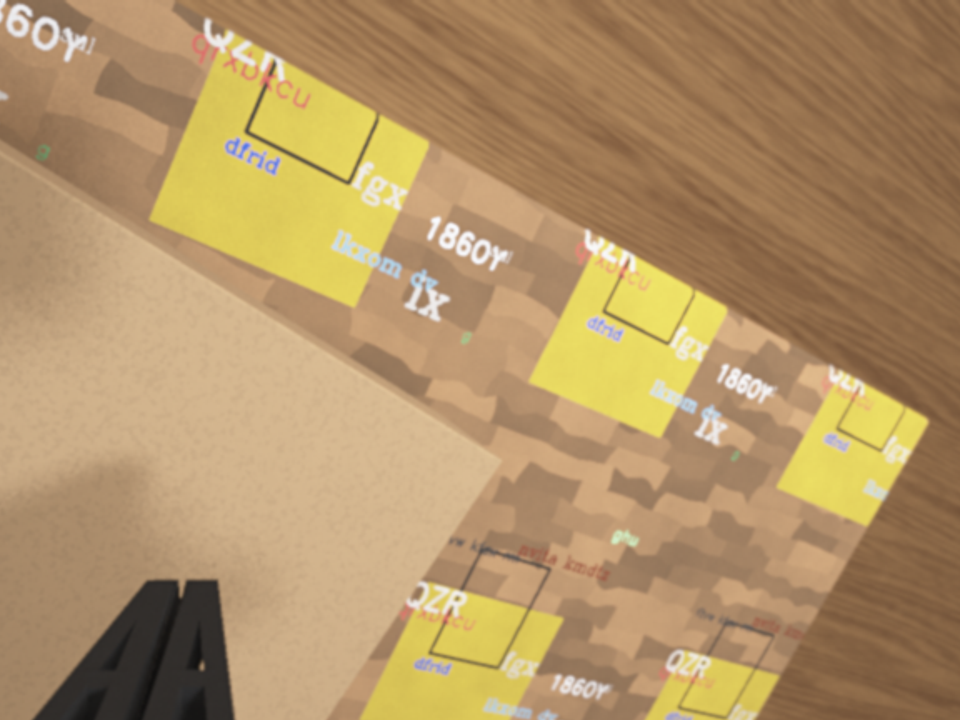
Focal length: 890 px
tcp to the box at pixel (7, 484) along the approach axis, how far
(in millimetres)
88 millimetres forward.
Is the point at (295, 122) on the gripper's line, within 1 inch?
No.
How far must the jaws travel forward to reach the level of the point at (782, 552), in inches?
Around 9.7 inches forward.
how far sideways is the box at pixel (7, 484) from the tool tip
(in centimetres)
About 6.1 centimetres left.
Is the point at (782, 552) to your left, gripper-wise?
No.
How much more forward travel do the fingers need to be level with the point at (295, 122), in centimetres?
Around 16.7 centimetres forward.
